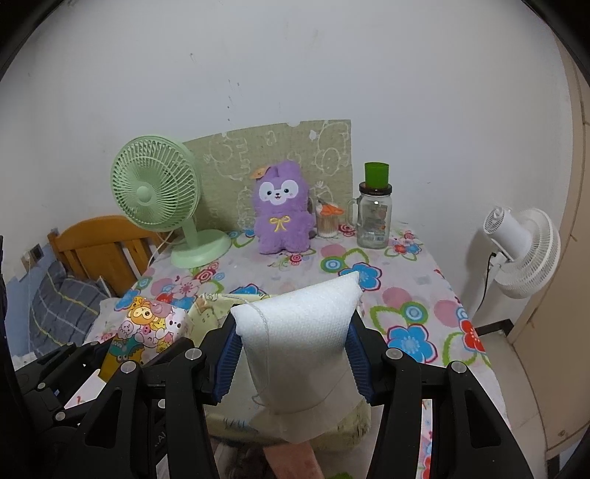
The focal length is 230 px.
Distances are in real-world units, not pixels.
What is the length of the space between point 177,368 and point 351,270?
40.2 cm

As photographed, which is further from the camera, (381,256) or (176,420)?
(381,256)

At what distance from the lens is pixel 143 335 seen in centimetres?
12.6

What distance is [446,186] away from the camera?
0.528 m

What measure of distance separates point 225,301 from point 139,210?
11.84 inches

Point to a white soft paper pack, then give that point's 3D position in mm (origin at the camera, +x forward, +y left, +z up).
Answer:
[299, 313], at (99, -3, -28)

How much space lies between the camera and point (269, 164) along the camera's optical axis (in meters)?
0.550

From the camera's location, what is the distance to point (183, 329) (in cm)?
14.2

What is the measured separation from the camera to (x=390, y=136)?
0.483 metres

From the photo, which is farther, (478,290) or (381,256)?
(478,290)

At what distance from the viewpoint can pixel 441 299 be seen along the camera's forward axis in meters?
0.332

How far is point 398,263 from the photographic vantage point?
17.14 inches

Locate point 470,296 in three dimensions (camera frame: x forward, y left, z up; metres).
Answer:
(0.727, -0.744, -0.184)

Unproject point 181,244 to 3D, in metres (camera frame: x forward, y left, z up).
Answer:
(0.569, 0.304, 0.021)

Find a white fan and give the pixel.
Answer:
[524,251]

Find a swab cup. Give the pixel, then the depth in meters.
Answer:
(326, 221), 0.530 meters

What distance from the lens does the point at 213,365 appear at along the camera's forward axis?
0.069m

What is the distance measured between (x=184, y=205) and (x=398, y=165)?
1.707 feet

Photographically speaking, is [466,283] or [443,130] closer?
[443,130]

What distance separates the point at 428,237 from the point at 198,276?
65.5cm
